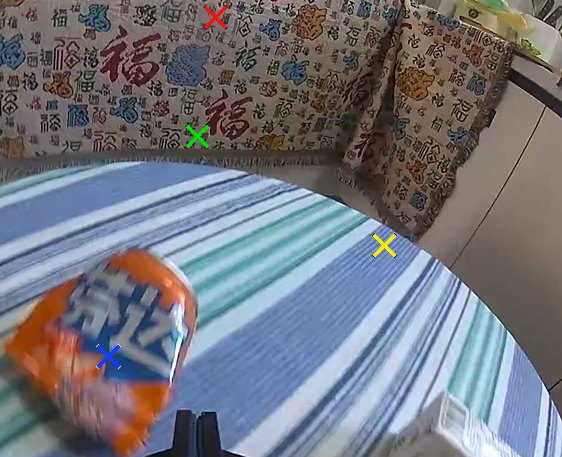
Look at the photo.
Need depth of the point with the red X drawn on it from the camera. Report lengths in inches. The camera is 26.1 in from the point with the red X drawn on it.
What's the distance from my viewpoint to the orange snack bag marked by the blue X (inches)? That's 5.2 in.
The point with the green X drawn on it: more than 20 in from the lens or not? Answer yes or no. Yes.
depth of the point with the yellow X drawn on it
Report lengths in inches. Close to 15.0 in.
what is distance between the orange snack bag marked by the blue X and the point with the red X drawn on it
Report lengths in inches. About 28.1 in.
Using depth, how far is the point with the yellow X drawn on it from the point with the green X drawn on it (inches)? I'd say 22.4 in.
